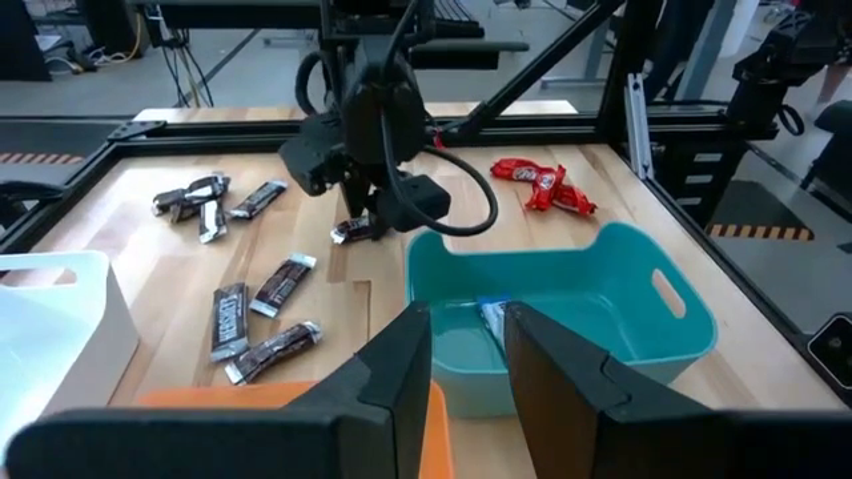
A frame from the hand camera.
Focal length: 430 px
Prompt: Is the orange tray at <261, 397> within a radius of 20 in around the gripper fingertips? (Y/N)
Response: Y

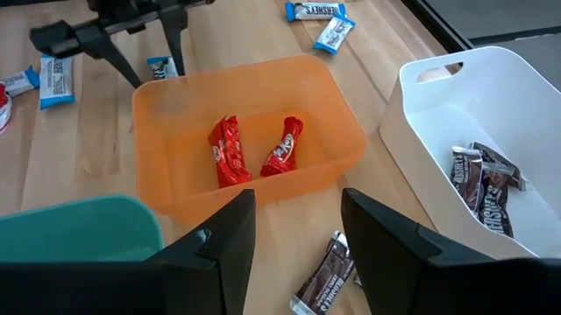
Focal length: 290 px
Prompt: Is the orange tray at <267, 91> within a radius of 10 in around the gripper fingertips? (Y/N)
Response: Y

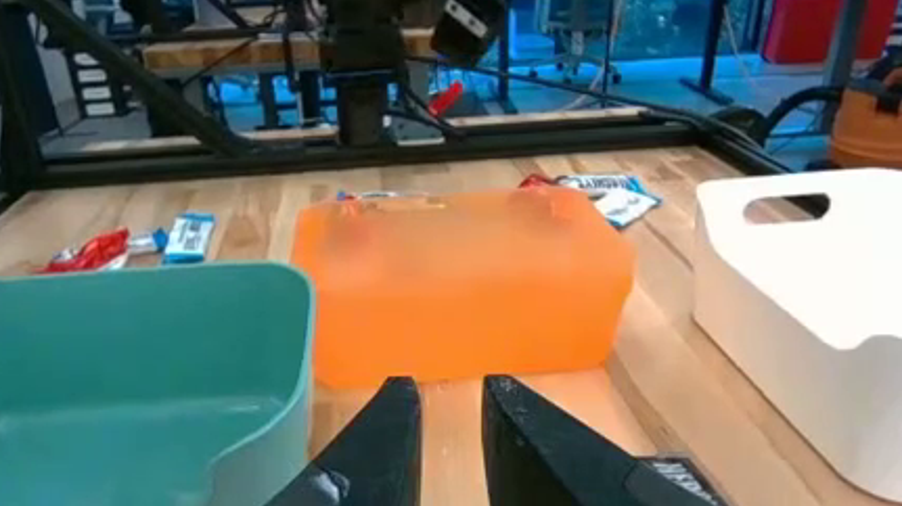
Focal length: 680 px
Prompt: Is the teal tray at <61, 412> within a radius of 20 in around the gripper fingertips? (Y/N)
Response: Y

